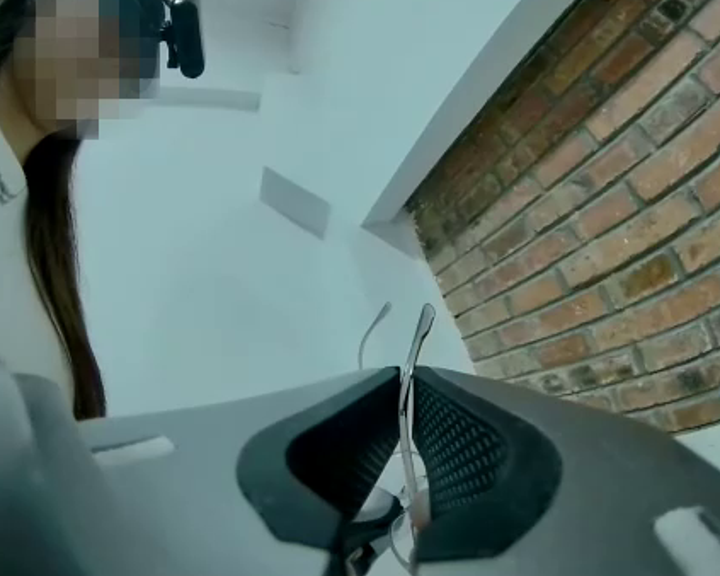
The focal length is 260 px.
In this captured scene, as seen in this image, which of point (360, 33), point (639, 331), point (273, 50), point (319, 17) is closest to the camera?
point (639, 331)

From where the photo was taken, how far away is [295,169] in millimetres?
690

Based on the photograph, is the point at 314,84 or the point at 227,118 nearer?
the point at 314,84

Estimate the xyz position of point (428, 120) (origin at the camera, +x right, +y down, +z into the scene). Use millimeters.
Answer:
(113, -298, 384)

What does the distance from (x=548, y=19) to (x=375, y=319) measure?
69.7 centimetres

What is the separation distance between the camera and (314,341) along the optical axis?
2.074 ft

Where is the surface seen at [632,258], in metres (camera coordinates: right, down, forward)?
(0.393, -0.027, 0.246)

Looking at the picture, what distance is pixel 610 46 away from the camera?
17.0 cm

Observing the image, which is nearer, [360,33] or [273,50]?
[360,33]

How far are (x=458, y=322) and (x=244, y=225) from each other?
641 mm

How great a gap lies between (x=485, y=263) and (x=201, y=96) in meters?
1.214

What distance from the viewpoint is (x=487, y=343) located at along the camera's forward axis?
539 mm

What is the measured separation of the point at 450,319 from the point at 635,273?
0.432 meters

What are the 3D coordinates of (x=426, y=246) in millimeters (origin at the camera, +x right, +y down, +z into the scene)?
(181, -113, 681)

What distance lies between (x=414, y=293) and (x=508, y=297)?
240 mm

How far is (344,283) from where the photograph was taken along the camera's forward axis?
0.684 meters

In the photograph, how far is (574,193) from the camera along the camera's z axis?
1.008 ft

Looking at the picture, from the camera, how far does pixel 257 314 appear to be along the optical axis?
633mm

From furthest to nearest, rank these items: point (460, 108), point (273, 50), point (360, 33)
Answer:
point (273, 50)
point (360, 33)
point (460, 108)

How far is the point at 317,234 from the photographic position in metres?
0.750

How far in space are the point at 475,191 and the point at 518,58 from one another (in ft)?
0.934

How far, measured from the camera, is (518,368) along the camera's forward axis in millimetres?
472

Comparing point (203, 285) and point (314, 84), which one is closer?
point (203, 285)
